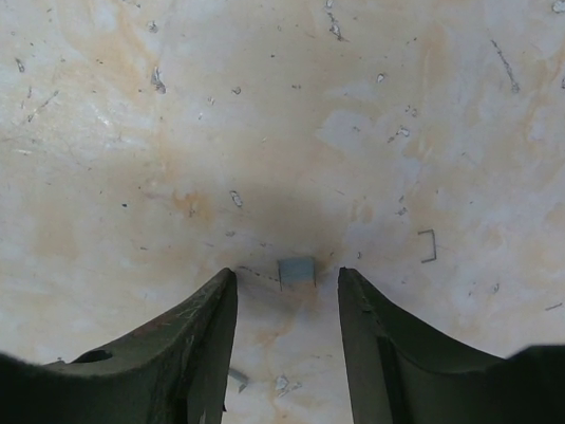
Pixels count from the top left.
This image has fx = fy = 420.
Please tell me the depth of point <489, 278> as seen from the camera. About 159 millimetres from the camera.
Which has the larger distance to the camera, point <144, 319> or point <325, 5>? Point <144, 319> sits farther back.
I need to know which is nearer the camera, point <289, 351> or point <479, 62>. Going with point <479, 62>.
Estimate the distance that separates point <479, 62> and point <325, 5>. About 51 millimetres apart.
How far does the camera sit from point <477, 123>? About 133 millimetres from the camera.
How far is it from point <23, 168> over to point <144, 319>? Approximately 66 millimetres.
Report the depth value at point <23, 168>. Its depth is about 131 millimetres.
